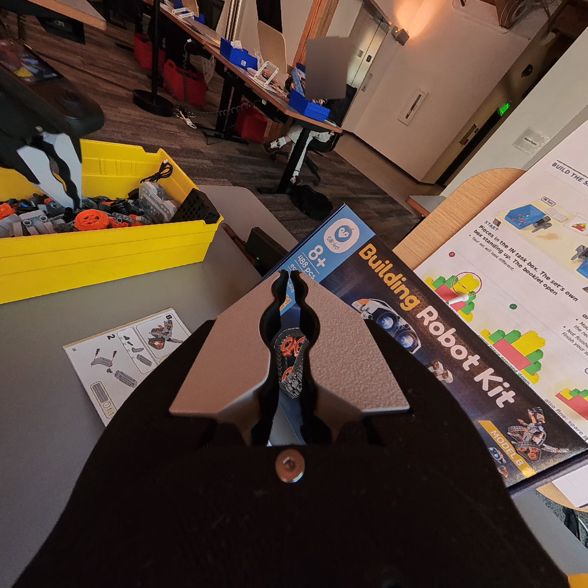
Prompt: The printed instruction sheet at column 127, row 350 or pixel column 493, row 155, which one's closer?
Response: The printed instruction sheet at column 127, row 350.

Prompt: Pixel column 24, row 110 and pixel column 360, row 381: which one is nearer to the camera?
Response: Pixel column 360, row 381.

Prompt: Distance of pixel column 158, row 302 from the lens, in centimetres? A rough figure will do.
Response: 36 cm.

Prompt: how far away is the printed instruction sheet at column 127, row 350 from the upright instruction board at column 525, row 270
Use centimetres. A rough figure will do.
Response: 47 cm.

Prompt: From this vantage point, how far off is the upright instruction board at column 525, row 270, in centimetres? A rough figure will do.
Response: 27 cm.

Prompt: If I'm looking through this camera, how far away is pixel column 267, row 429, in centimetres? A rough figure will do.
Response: 30 cm.

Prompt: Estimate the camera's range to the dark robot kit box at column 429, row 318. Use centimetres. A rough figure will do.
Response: 25 cm.

